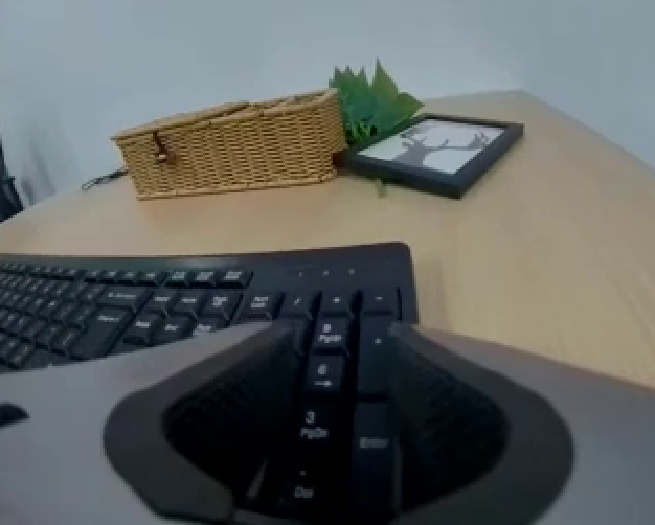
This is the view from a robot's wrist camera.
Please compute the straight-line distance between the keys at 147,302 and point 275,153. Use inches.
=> approximately 8.5 in
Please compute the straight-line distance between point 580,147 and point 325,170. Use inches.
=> approximately 11.5 in
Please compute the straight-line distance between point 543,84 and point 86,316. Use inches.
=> approximately 34.5 in
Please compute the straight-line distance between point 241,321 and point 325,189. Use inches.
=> approximately 8.3 in
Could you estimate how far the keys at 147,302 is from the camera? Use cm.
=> approximately 17.1 cm
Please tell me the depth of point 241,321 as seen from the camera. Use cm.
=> approximately 13.9 cm
